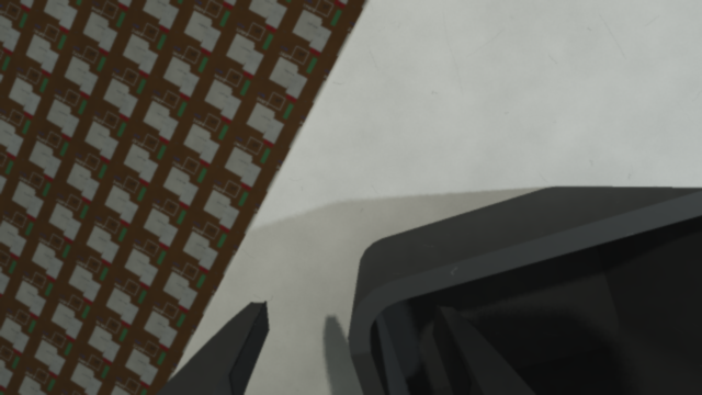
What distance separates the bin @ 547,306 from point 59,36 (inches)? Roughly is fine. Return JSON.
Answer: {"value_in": 69}
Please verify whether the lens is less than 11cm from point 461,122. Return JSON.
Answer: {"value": false}
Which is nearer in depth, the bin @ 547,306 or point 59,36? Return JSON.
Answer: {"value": "bin @ 547,306"}
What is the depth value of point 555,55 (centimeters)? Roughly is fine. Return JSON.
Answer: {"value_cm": 15}
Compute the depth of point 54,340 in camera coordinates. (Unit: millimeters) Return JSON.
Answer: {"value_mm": 1134}
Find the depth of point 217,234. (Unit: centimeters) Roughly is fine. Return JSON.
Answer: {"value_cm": 105}
